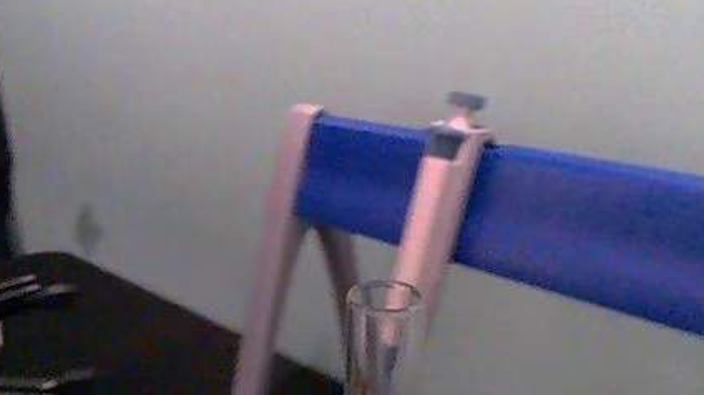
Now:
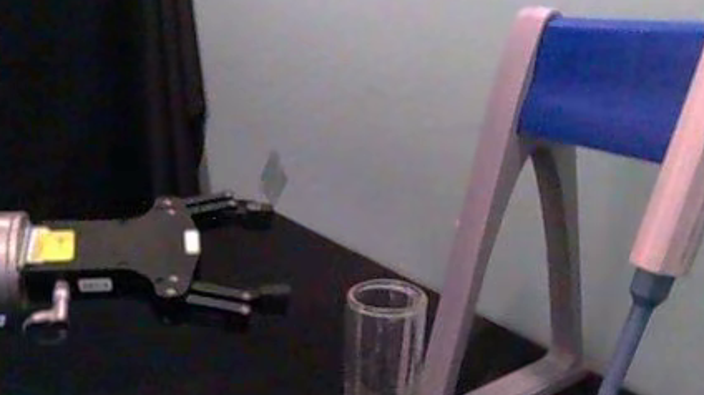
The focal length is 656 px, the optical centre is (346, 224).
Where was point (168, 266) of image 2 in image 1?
out of view
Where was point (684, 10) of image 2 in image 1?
[434, 99]
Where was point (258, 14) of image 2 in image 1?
[61, 67]
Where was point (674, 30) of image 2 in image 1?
[410, 137]
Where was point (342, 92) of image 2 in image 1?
[151, 149]
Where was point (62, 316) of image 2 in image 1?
out of view
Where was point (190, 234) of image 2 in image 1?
out of view
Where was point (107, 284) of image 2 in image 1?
out of view
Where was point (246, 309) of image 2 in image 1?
out of view
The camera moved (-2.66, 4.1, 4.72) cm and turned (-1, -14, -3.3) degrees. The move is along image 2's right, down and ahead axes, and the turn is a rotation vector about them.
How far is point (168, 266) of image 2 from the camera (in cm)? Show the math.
Match in image 1: out of view, so can't triangulate
Estimated depth ≈ 37.7 cm
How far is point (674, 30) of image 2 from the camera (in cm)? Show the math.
Match in image 1: (410, 137)
Lens distortion: small
With the camera's turn undone = (410, 137) rotated by (1, 14, 3.3) degrees = (585, 129)
Parallax in y = 129 − 30 = 99 px
Pixels from centre = 129 − 224 = -95 px
Depth = (focal length × move down − pixels from centre × move ahead) ÷ parallax = (656 × 4.1 − (-95) × 4.72) ÷ 99 = (2689.6 − (-448.4)) ÷ 99 = 3138 ÷ 99 = 31.7 cm
